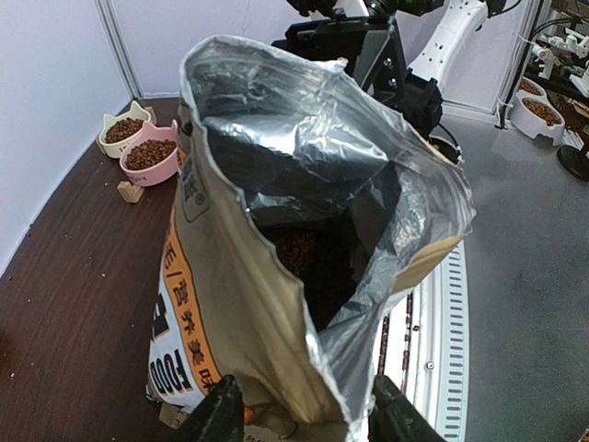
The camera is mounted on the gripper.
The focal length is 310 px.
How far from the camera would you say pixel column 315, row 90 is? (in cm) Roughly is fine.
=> 16
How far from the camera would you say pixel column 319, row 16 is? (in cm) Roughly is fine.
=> 26
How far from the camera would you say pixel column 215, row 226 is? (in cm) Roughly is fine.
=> 9
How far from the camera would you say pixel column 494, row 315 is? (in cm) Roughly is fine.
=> 36
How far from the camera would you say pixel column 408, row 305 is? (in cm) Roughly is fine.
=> 38
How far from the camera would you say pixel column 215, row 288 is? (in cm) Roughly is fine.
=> 10
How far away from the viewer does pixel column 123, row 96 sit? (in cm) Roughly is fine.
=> 76
